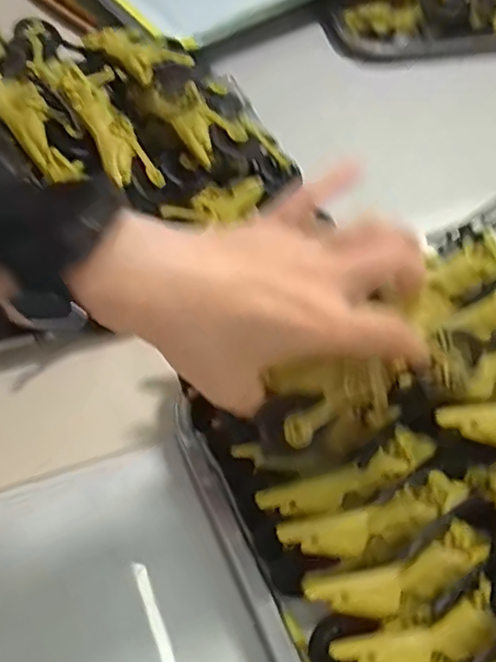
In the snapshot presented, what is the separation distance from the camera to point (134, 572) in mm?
335

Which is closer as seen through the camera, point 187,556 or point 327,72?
point 187,556

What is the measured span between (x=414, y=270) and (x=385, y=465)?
0.339ft

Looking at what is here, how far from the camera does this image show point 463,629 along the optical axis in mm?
298

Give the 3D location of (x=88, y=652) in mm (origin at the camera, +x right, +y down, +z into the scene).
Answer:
(-85, 171, 309)

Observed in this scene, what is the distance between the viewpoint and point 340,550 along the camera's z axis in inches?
12.34

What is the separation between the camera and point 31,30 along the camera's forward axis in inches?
19.57

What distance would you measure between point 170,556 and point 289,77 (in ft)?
1.727

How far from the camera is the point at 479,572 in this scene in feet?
1.025

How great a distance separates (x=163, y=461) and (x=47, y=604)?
0.106 m

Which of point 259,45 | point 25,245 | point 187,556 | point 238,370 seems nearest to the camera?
point 25,245

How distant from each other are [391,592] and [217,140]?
0.317 metres

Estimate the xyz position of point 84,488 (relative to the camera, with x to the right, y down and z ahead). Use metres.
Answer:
(-0.100, 0.097, 0.364)

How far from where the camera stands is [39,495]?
13.98 inches

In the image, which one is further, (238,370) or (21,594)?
(21,594)

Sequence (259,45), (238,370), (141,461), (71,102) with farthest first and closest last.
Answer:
1. (259,45)
2. (71,102)
3. (141,461)
4. (238,370)

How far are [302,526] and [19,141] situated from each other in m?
0.306

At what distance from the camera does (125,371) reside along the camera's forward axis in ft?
1.347

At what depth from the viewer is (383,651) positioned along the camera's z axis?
29.2 cm

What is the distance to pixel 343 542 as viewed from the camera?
0.314 m

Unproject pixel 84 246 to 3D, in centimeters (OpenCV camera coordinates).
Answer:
(-6.1, -3.1, 22.9)

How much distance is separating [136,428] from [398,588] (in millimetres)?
181
